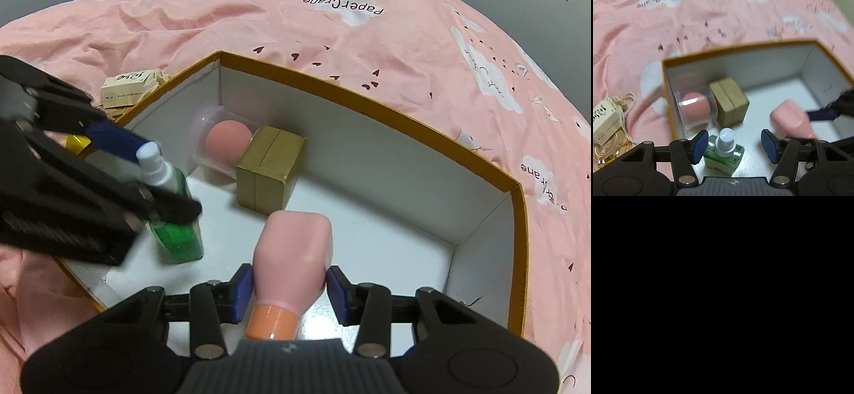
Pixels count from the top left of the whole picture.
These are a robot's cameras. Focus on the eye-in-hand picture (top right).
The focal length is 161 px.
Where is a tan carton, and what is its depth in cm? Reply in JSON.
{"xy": [731, 99], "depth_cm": 24.1}
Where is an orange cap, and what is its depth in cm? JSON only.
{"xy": [791, 120], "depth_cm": 19.4}
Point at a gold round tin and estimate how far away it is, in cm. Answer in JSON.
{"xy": [608, 150], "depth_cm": 16.7}
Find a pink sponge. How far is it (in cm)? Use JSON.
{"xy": [696, 106], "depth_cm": 24.0}
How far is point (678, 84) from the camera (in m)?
0.237
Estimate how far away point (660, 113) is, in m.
0.245
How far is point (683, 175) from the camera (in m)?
0.065
